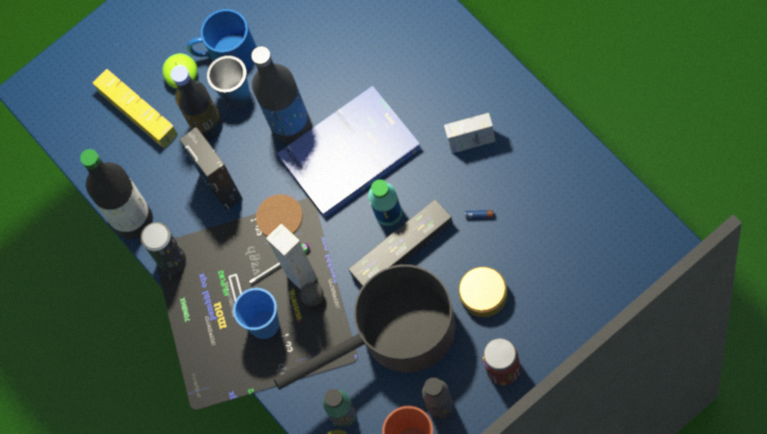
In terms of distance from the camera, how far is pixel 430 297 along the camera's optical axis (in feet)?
11.062

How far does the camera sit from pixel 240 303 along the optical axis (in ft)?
10.932

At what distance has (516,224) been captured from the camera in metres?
3.404

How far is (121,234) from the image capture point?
3.476 metres

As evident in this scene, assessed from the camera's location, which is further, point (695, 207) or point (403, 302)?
point (695, 207)

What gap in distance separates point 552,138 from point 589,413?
501 mm

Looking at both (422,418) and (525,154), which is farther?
(525,154)

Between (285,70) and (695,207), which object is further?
(695,207)

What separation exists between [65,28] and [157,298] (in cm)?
75.5

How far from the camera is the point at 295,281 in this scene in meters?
3.383

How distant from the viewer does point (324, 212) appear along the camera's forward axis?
3.435 metres

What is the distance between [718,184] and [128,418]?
143.0cm

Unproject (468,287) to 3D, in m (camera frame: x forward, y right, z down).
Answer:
(3.336, 0.150, 0.125)

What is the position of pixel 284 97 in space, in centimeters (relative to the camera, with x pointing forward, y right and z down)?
(334.3, -17.4, -21.1)

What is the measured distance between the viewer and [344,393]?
3.243m

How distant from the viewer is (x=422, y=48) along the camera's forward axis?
11.655 feet

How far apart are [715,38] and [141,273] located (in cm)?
144.1

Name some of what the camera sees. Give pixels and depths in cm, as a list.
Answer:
- box [136, 108]: 353.5 cm
- cup [257, 313]: 339.9 cm
